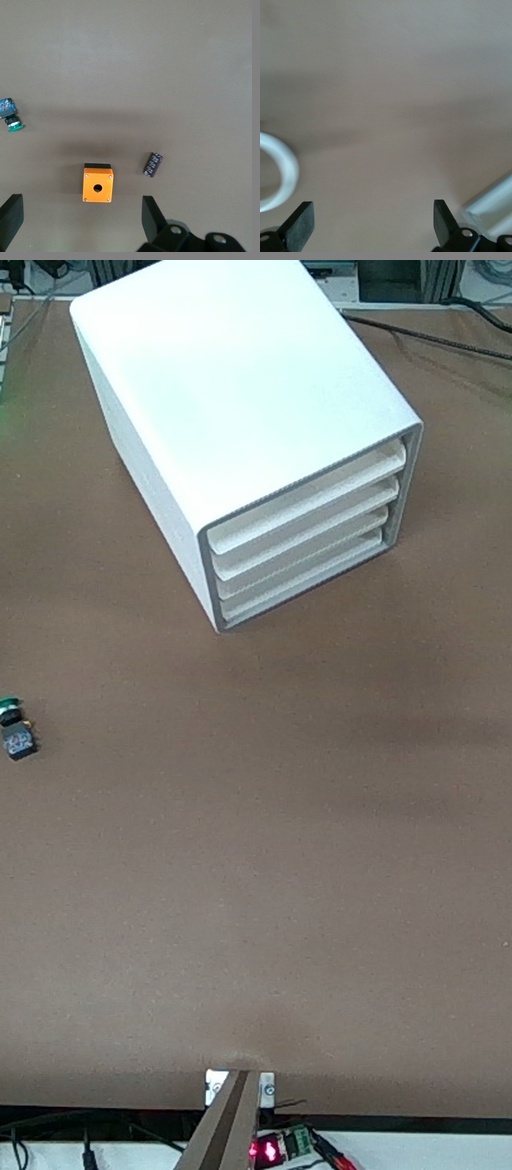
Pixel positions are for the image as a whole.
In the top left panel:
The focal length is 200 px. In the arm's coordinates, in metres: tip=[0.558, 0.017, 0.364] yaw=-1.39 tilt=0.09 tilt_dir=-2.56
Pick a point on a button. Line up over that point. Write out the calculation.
Button: pixel (8, 115)
Where the gripper would land: (86, 121)
Gap right in the picture ≈ -0.186 m
Gap up in the picture ≈ 0.024 m
Picture right, in the arm's axes = (cos(yaw), sin(yaw)) = (cos(-1.39), sin(-1.39)) = (0.180, -0.984)
Picture up, in the arm's axes = (-sin(yaw), cos(yaw)) = (0.984, 0.180)
Move = gap right * picture right + gap up * picture up = -0.186 * (0.180, -0.984) + 0.024 * (0.984, 0.180) = (-0.010, 0.187) m
Goal = tip + move = (0.558, 0.017) + (-0.010, 0.187) = (0.548, 0.204) m
Length of the move = sqrt((-0.010)^2 + 0.187^2) = 0.187 m
Lined up before the move (within 0.02 m)? 0.187 >= 0.02, so no
